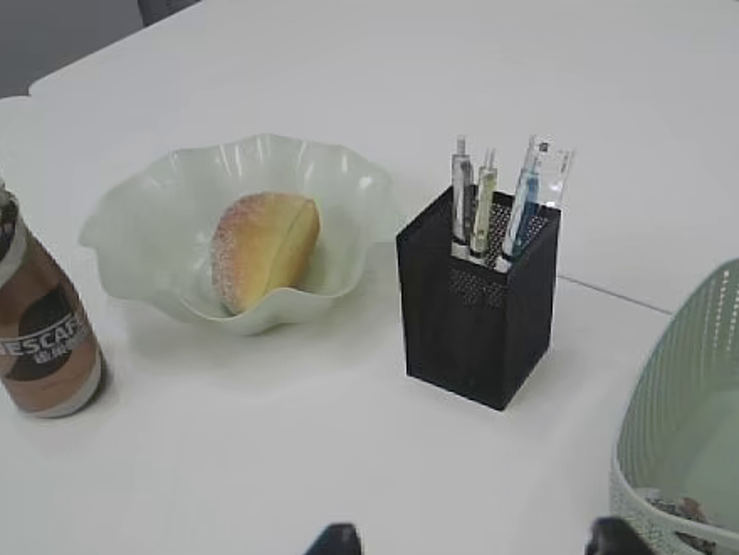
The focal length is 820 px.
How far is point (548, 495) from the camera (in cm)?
46.7
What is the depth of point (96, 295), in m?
0.603
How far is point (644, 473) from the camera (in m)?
0.452
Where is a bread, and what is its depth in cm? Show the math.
Pixel: (267, 231)
Opposite edges: (212, 253), (311, 253)
Size in the image = 311 - 212 = 99 px
Actual size ≈ 6.8 cm
Distance from the camera = focal length · actual size / size in the image = 820 · 6.8 / 99 = 56.3 cm
